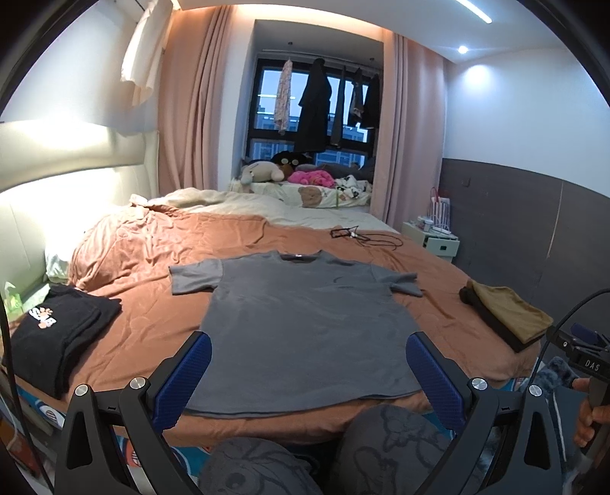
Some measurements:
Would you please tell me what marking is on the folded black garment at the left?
A small, mostly white printed graphic.
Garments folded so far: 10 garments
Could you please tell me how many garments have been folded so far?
So far, 10 garments have been folded.
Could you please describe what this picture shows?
It shows a bedroom where a short-sleeved shirt is laid flat on a bed between two gripper jaws, with folded clothes on either side and garments hanging by the window.
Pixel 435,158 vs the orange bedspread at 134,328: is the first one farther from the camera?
Yes.
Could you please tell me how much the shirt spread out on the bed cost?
Sorry, the photo can't tell me that.
